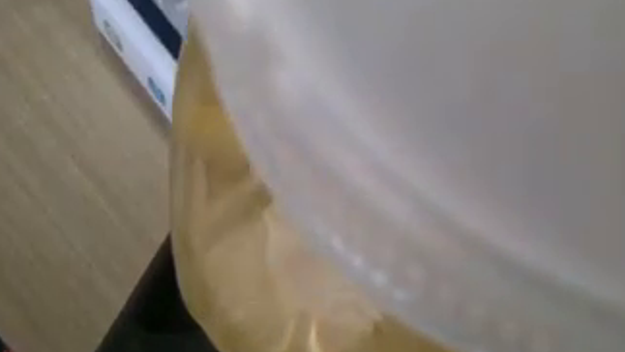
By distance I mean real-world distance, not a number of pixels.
- point-to-point distance point [35, 153]–point [33, 161]: 0.5 cm.
- distance camera to point [35, 153]: 40.1 cm.
- 3D dist point [124, 204] to point [2, 267]: 7.4 cm.
- camera range to point [107, 43]: 42.7 cm.
- point [124, 204] z distance from camera: 39.6 cm.
- measured depth of point [33, 161]: 39.9 cm.
- straight-line distance point [107, 43] to point [132, 28]: 6.6 cm.
- estimated depth of point [2, 267]: 37.6 cm.
